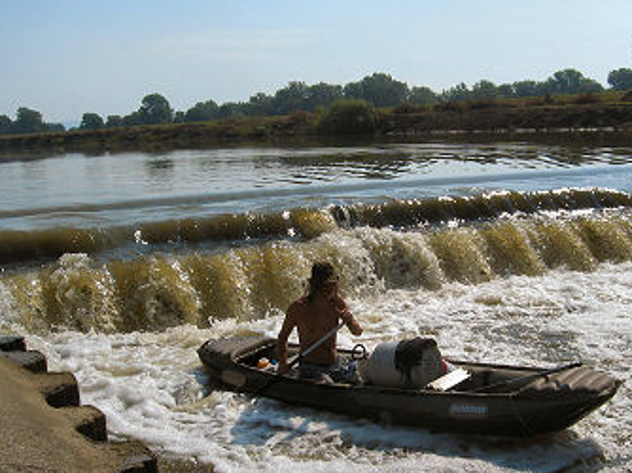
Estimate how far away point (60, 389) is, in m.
6.820
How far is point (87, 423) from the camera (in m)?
6.117
